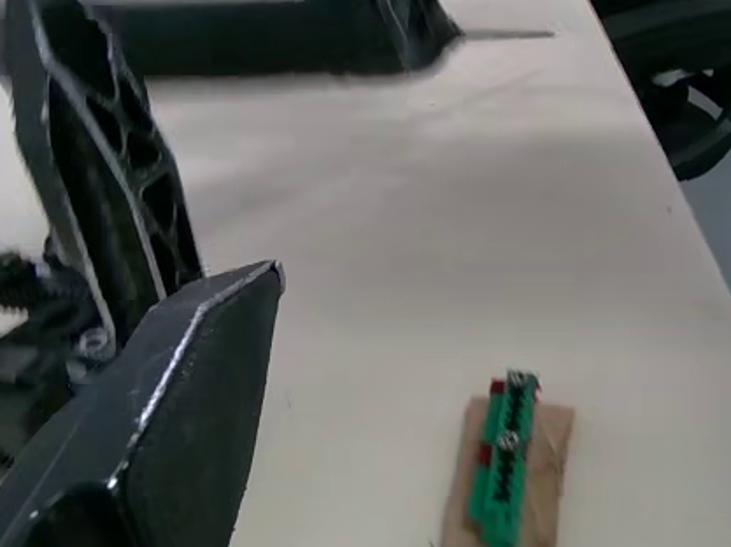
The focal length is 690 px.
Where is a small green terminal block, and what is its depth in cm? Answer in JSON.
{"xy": [503, 449], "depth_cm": 17.6}
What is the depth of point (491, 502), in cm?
16.6
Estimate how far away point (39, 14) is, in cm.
11.4
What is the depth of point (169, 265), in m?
0.137
